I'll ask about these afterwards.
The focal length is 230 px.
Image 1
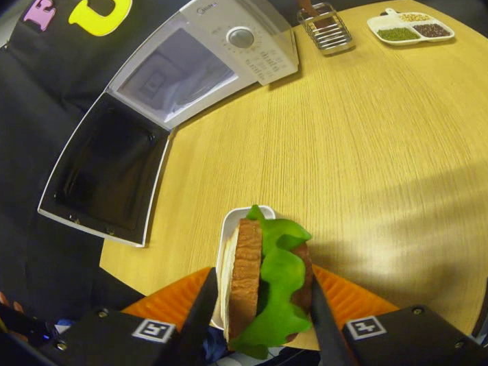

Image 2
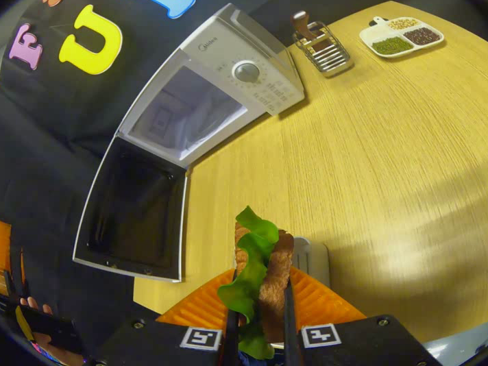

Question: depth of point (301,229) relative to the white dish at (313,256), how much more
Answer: 8.6 cm.

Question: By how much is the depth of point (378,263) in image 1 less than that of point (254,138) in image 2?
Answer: 28.5 cm.

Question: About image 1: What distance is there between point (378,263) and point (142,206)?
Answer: 42.7 cm.

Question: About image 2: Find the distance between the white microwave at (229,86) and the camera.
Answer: 37.9 cm.

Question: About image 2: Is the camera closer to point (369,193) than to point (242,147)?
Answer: Yes.

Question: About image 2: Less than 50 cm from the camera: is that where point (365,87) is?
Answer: Yes.

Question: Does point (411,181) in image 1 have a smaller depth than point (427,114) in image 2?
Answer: Yes.

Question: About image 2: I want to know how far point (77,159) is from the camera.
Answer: 100.2 cm.

